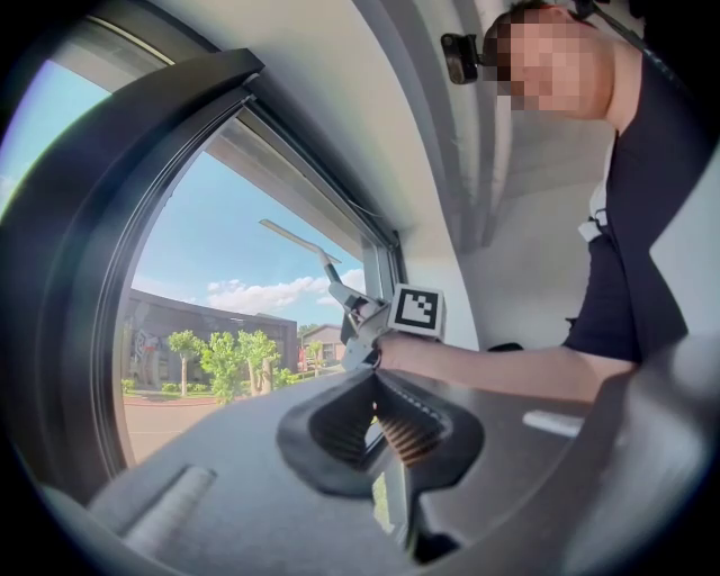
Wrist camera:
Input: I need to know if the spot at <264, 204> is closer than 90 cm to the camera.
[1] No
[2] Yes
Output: 2
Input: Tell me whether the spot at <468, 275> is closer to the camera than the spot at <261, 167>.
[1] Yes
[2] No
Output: 2
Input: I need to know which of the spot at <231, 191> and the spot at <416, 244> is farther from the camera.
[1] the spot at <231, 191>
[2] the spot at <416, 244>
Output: 2
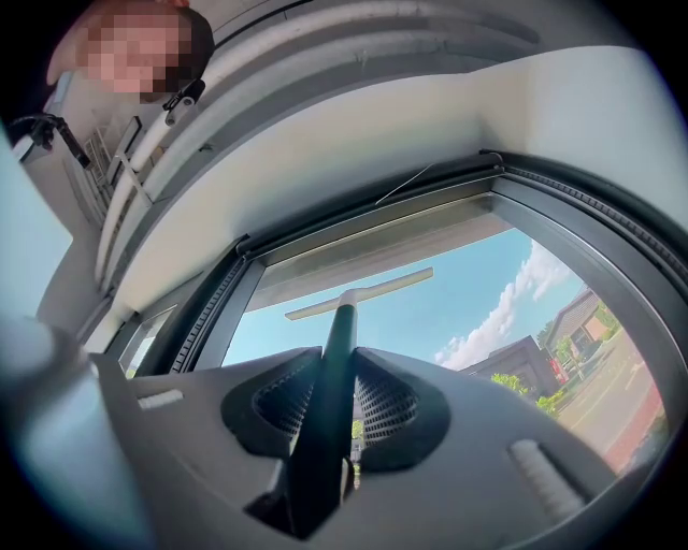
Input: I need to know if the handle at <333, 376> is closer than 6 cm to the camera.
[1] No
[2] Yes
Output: 1
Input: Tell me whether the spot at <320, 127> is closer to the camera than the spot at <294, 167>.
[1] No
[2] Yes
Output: 2
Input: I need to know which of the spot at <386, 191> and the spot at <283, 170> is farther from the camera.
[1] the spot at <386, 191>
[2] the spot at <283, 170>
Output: 2
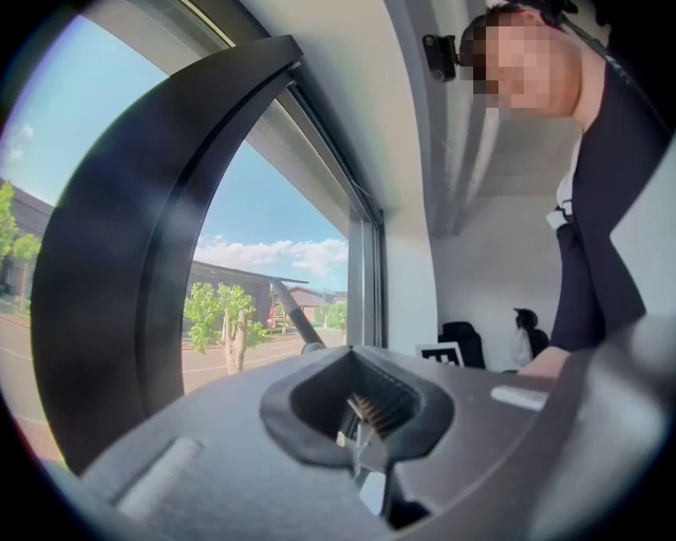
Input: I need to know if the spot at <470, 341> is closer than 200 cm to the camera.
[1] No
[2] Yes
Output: 2
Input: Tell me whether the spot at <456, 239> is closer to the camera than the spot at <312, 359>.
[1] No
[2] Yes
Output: 1
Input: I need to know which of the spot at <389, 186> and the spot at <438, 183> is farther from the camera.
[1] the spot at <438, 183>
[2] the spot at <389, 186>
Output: 1
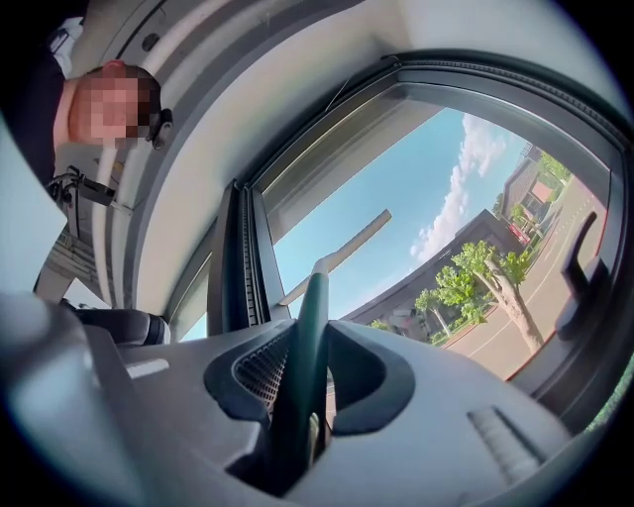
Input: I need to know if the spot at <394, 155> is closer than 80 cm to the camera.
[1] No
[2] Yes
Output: 2
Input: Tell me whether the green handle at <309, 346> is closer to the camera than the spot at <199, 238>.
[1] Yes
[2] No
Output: 1
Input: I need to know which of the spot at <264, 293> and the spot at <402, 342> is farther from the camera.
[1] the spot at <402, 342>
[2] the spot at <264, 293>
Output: 2
